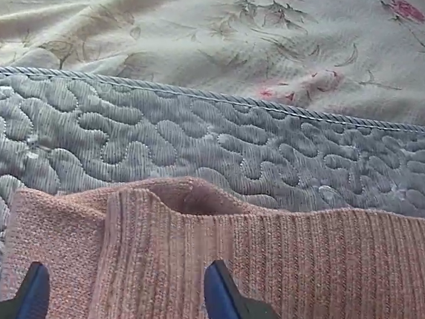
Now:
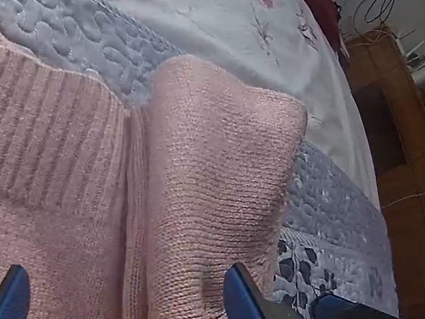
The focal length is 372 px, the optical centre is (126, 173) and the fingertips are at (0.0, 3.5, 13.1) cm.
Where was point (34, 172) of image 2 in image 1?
[327, 318]
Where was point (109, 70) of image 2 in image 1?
[337, 179]
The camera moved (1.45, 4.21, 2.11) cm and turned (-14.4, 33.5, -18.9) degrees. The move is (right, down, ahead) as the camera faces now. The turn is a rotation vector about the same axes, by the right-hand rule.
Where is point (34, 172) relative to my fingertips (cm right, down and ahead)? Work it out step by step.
Same point in image 1: (327, 318)
Lens distortion: too large to triangulate
Depth ≈ 18.0 cm
Right of the camera ≈ -4.6 cm
Down from the camera ≈ 0.0 cm
From the fingertips = (right, down, depth) - fingertips = (-4.6, 0.0, 18.0) - (0.0, 3.5, 13.1) = (-4.6, -3.5, 4.9) cm
If I closed now, would that point be between the fingertips? no
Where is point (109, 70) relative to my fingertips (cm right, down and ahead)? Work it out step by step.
Same point in image 1: (337, 179)
Lens distortion: too large to triangulate
Depth ≈ 29.8 cm
Right of the camera ≈ -1.4 cm
Down from the camera ≈ -8.4 cm
From the fingertips = (right, down, depth) - fingertips = (-1.4, -8.4, 29.8) - (0.0, 3.5, 13.1) = (-1.4, -11.9, 16.7) cm
If I closed now, would that point be between the fingertips? no
